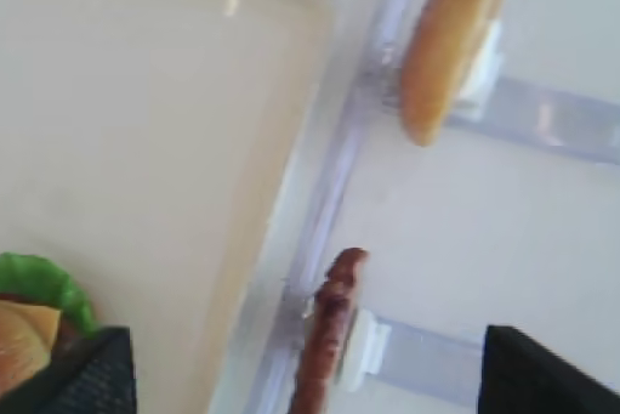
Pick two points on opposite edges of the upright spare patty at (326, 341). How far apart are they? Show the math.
Physical size ≈ 1.7 cm
Endpoints: (306, 336), (345, 346)
Apparent size = √((345 − 306)² + (346 − 336)²) = 40 px
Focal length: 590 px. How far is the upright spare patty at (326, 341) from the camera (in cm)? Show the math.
Depth = focal length × physical size / apparent size = 590 × 1.7 / 40 = 25.1 cm
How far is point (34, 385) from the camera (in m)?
0.09
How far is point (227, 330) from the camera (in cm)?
34.2
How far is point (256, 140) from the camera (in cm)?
35.1
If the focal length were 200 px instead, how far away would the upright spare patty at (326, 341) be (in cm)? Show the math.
Depth = focal length × physical size / apparent size = 200 × 1.7 / 40 = 8.5 cm
